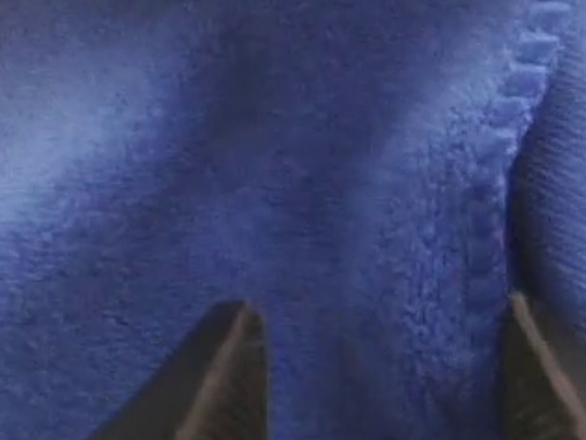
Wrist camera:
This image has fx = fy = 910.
Need depth of the towel seen at (338, 54) from the camera. Use mm.
126 millimeters.

Find the distance between point (45, 214) and the towel seen at (338, 54). Use mm.
44 millimeters.

Tell me the distance from the viewpoint to point (225, 411). Use mm.
106 millimeters.

Can you tell how far point (45, 214) is from the camera? Use mm.
123 millimeters.

How far into the scene is point (214, 409), counting from the camera? Use mm.
102 millimeters.

What distance separates point (288, 277) from the camera? Use mm.
131 millimeters.

Point (115, 338) is how far from the camera? Use mm.
128 millimeters.

From the camera's point of view, is point (177, 110) more than 200 millimeters away?
No.

